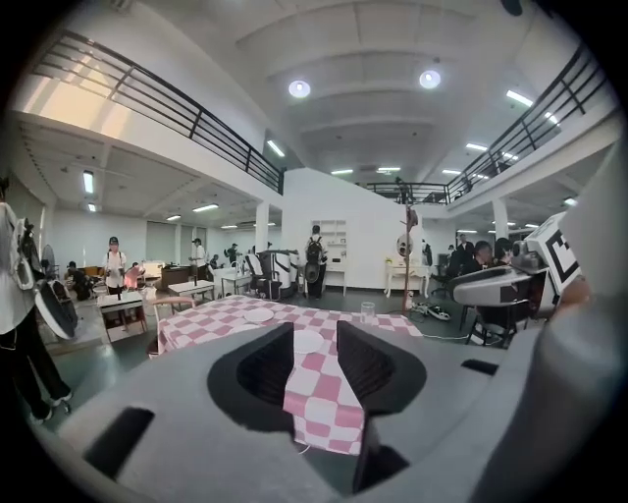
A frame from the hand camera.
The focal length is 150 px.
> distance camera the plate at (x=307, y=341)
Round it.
about 52 centimetres
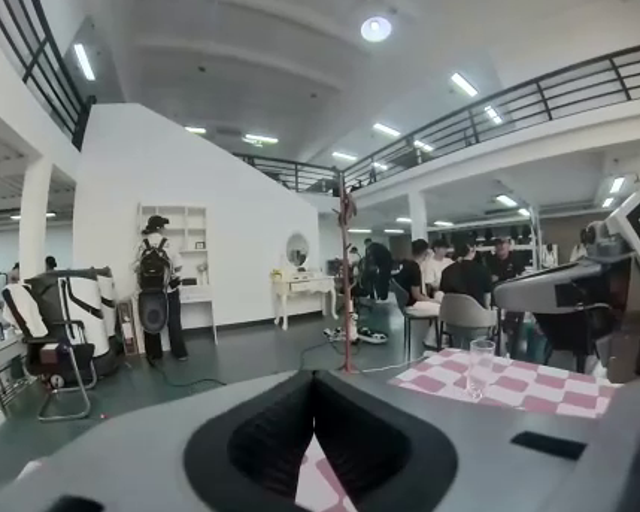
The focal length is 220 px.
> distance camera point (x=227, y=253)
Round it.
about 330 centimetres
